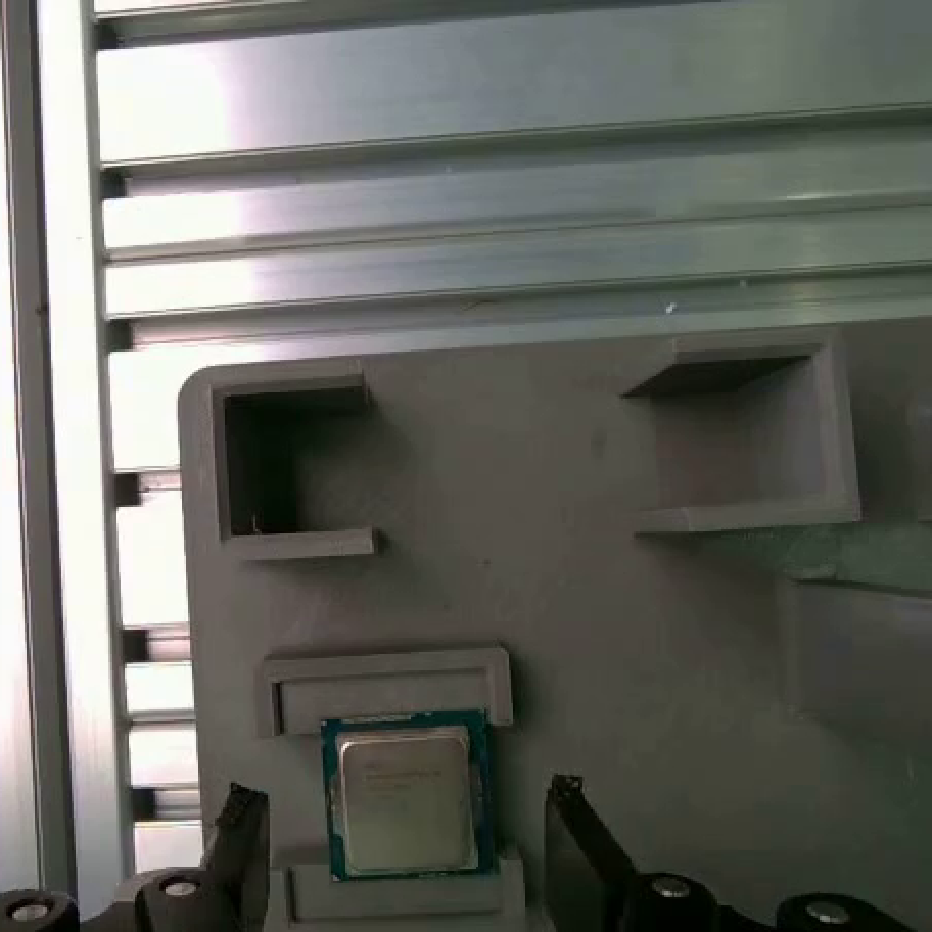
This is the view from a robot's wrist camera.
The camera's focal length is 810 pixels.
(1) How wide should I open the fingers to get around the chip near x=405, y=775? I need it in millimeters. Digits only.
Solution: 35
(2) Depth estimate for the chip near x=405, y=775, please. I need it in millimeters. Digits only.
Solution: 180
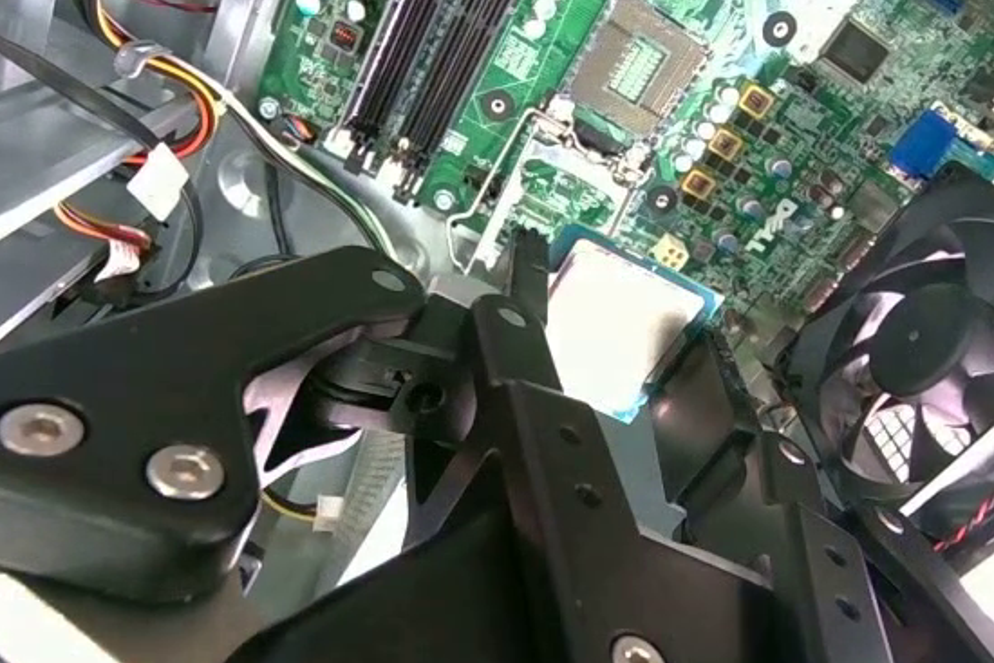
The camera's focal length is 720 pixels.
(3) Depth estimate for the chip near x=642, y=60, please. I need it in millimeters. Digits only.
Solution: 260
